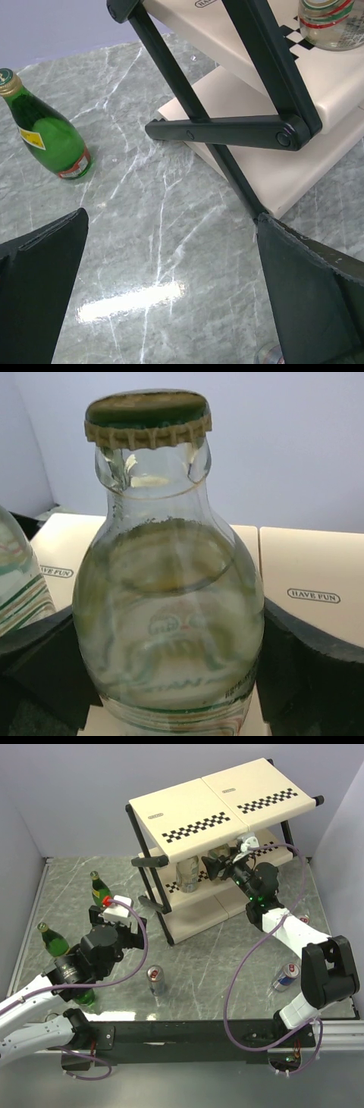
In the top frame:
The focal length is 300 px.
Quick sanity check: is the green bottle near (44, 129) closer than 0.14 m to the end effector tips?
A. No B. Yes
A. No

